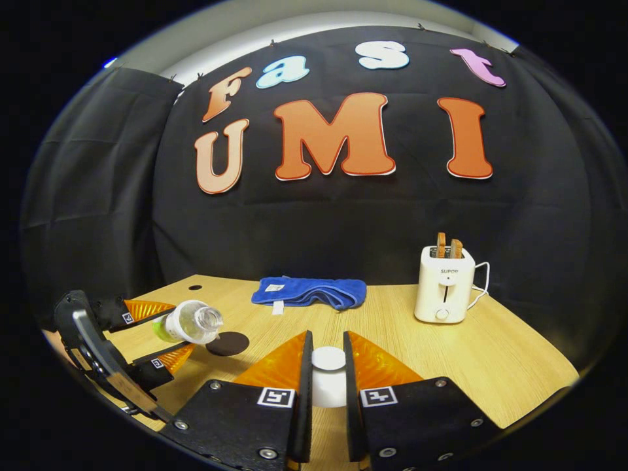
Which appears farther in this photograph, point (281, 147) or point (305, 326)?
point (281, 147)

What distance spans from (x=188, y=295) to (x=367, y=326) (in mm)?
554

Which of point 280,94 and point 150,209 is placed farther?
point 150,209

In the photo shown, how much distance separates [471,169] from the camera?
0.400m

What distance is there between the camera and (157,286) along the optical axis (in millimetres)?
796

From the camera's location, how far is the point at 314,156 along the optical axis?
547mm

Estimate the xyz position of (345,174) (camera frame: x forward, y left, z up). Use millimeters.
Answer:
(531, -83, 184)

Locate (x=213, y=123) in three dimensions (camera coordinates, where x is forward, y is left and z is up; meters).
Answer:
(0.661, 0.415, 0.516)

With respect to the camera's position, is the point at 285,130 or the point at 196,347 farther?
the point at 285,130

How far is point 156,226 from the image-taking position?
2.651ft

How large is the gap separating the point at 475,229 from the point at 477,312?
250 mm

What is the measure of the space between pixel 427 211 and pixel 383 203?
120 millimetres

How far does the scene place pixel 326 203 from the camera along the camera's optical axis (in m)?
0.565

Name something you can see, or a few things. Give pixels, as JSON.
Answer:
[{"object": "lid", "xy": [328, 358]}]

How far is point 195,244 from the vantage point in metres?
0.741

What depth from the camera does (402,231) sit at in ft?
1.694

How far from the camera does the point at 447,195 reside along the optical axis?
0.447 meters

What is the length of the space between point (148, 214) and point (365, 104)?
1048 mm
